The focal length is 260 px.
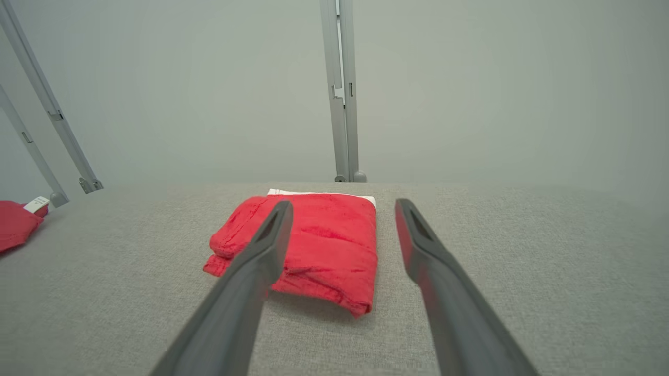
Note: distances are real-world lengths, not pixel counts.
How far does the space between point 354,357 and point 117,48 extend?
101.0cm

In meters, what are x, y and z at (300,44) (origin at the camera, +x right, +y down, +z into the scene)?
(-0.085, -0.363, 0.653)

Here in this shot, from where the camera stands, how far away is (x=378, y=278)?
25.9cm

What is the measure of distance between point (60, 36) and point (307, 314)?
1137mm

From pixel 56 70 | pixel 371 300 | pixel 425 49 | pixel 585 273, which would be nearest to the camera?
pixel 371 300

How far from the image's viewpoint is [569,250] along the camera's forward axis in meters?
0.276

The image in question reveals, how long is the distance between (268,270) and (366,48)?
67.6 cm

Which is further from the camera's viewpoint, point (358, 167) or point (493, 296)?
point (358, 167)

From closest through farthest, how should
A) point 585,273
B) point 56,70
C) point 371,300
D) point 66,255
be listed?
point 371,300 < point 585,273 < point 66,255 < point 56,70

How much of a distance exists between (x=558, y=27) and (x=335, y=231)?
68.8cm

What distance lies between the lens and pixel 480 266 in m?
0.264

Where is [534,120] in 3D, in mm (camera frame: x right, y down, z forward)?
(504, -168, 635)

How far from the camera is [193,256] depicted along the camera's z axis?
31.1cm

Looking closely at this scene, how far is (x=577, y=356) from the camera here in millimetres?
182

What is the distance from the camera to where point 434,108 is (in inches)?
26.45

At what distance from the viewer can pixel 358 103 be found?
0.704 meters

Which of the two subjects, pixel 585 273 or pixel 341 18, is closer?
pixel 585 273

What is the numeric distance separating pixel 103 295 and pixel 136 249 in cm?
7.4

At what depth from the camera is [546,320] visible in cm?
20.9

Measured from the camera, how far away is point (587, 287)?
23.2 centimetres

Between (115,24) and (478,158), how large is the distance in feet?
3.590

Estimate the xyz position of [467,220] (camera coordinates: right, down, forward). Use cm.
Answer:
(17.4, 4.3, 33.5)

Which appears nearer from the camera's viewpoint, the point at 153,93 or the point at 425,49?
the point at 425,49
